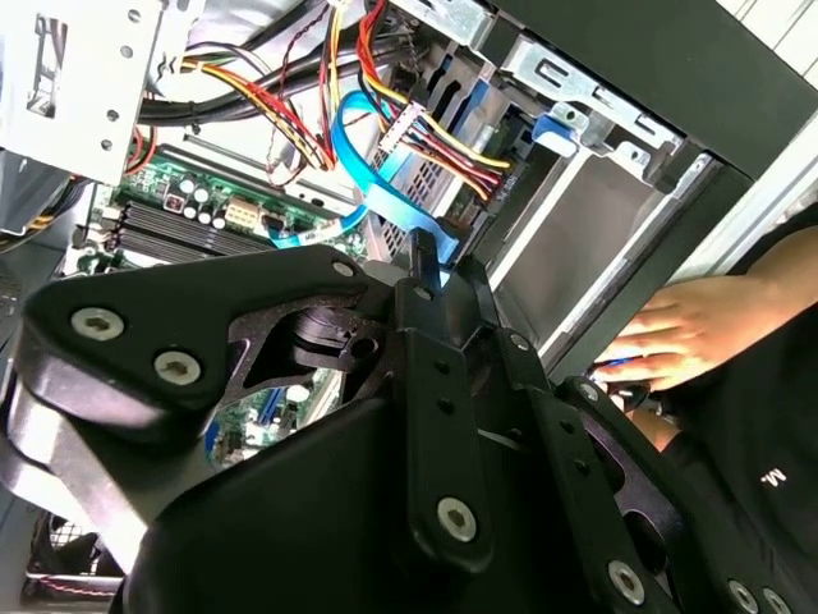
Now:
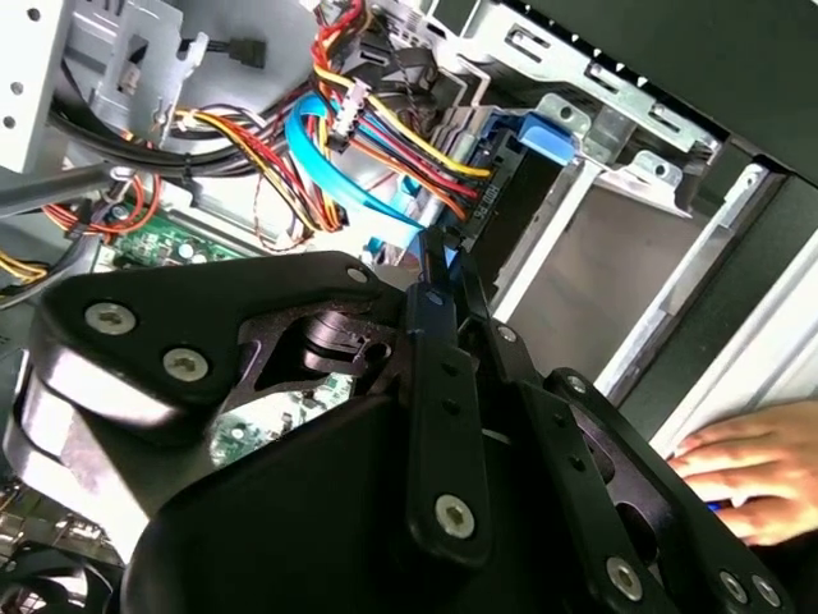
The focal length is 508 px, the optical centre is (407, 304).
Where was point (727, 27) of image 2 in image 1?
[700, 61]
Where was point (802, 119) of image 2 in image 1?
[740, 126]
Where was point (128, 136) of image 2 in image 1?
hidden
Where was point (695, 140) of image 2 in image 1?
[665, 140]
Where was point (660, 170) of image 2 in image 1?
[634, 155]
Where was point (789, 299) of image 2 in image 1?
hidden
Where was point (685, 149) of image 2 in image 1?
[657, 146]
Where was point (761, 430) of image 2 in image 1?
[670, 302]
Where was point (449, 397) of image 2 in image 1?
on the gripper
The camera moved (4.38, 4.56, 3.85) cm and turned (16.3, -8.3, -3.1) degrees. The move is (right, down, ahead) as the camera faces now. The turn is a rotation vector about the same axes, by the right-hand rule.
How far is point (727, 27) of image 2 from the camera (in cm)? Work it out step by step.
Same point in image 1: (700, 61)
Lens distortion: small
Corrected for the turn = (700, 61) rotated by (-16.3, 8.3, 3.1) degrees = (785, 224)
Parallax in y = 224 - 27 = 197 px
Pixels from centre = 224 - 304 = -80 px
Depth = (focal length × move down - pixels from centre × move ahead) / parallax = (508 × 4.56 - (-80) × 3.85) / 197 = (2316.48 - (-308)) / 197 = 2624.48 / 197 = 13.3 cm
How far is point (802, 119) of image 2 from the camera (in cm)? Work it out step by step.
Same point in image 1: (740, 126)
Lens distortion: small
Corrected for the turn = (740, 126) rotated by (-16.3, 8.3, 3.1) degrees = (840, 287)
Parallax in y = 287 - 119 = 168 px
Pixels from centre = 287 - 304 = -17 px
Depth = (focal length × move down - pixels from centre × move ahead) / parallax = (508 × 4.56 - (-17) × 3.85) / 168 = (2316.48 - (-65.45)) / 168 = 2381.93 / 168 = 14.2 cm
